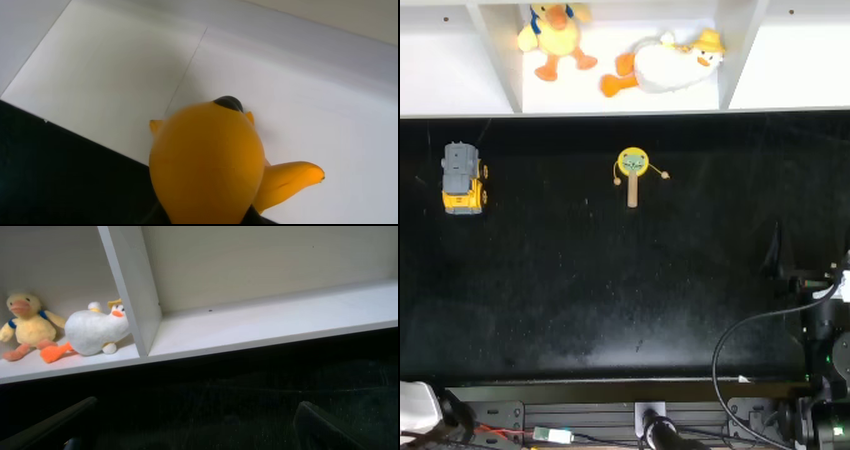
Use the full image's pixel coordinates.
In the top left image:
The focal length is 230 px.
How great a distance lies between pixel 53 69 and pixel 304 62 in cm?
24.9

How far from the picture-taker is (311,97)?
21.3cm

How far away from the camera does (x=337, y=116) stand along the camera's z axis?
20.6 cm

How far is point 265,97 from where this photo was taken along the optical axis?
0.703 ft

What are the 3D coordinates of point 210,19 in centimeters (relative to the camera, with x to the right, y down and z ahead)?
(1.2, -9.8, 24.9)

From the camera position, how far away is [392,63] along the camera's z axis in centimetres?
22.3

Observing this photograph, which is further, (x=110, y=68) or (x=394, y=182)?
(x=110, y=68)

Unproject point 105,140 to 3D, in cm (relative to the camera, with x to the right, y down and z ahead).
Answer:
(-8.3, 2.5, 20.3)

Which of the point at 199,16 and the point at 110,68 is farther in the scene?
the point at 199,16

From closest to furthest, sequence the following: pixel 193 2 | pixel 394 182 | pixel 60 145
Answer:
pixel 394 182, pixel 60 145, pixel 193 2

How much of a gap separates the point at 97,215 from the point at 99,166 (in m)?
0.041

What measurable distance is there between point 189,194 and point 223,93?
0.490 feet

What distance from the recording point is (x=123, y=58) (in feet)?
0.767

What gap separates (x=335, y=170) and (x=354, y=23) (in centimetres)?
14.2

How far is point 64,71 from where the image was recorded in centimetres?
23.0

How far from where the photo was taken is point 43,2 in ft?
0.835

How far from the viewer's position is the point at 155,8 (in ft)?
0.843
